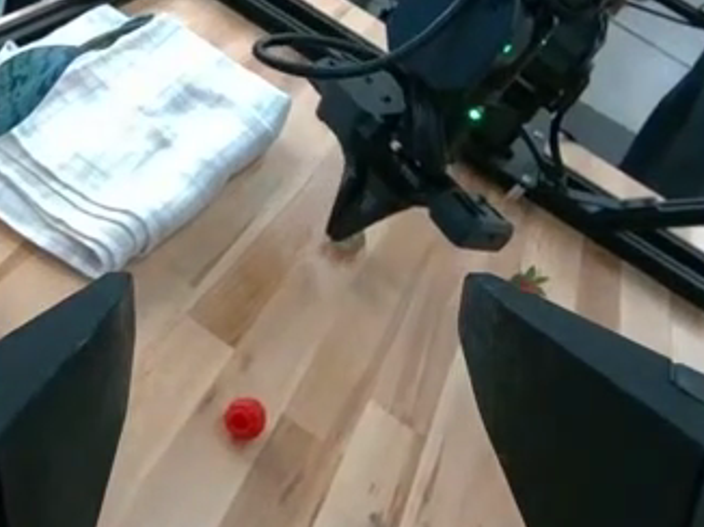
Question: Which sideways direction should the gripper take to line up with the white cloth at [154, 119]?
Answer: left

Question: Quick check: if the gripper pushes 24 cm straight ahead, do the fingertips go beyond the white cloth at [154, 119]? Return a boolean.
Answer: false

